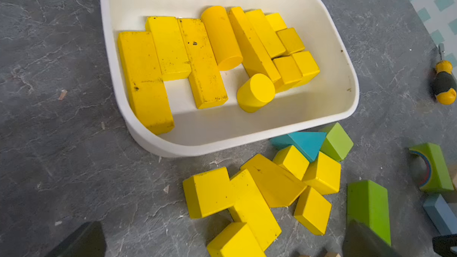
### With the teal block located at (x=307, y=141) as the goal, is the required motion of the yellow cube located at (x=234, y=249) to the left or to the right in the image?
right

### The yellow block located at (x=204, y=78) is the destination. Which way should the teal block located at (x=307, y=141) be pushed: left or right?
left

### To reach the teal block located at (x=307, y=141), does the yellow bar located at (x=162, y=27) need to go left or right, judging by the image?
right

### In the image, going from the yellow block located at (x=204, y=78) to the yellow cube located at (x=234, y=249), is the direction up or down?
down

